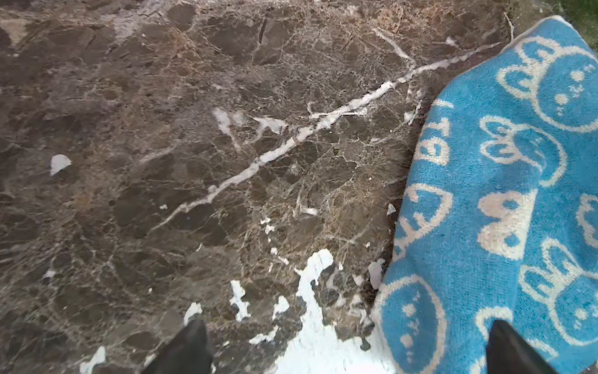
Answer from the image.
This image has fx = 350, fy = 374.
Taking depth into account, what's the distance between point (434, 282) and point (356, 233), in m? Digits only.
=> 0.056
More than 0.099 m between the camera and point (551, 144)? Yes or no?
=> yes
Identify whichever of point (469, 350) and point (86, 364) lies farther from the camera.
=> point (86, 364)
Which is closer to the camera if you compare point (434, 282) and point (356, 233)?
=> point (434, 282)
